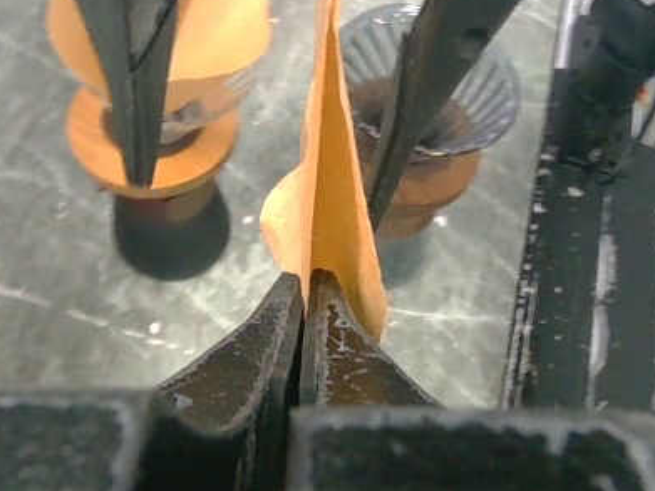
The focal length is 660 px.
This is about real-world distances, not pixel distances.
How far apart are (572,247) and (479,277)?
0.090 m

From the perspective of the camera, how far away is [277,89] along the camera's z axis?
1.958 ft

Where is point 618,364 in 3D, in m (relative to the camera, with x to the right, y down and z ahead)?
(0.223, 0.091, 0.503)

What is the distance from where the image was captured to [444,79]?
18.2cm

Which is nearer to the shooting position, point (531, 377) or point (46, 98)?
point (531, 377)

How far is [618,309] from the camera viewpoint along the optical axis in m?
0.525

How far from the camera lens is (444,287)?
521 millimetres

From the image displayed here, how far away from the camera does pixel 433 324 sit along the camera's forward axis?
506 mm

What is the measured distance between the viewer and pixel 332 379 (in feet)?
0.278

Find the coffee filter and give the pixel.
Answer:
[337,118]

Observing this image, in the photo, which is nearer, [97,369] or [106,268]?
[97,369]

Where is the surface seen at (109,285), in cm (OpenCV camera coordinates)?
(-16.2, 2.9, 49.3)

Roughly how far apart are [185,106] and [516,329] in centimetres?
31.5

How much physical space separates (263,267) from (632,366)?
11.55 inches

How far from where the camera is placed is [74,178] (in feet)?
1.742

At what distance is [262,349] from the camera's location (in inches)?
3.87

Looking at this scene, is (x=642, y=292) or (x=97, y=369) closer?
(x=97, y=369)

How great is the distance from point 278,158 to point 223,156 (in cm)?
17.6
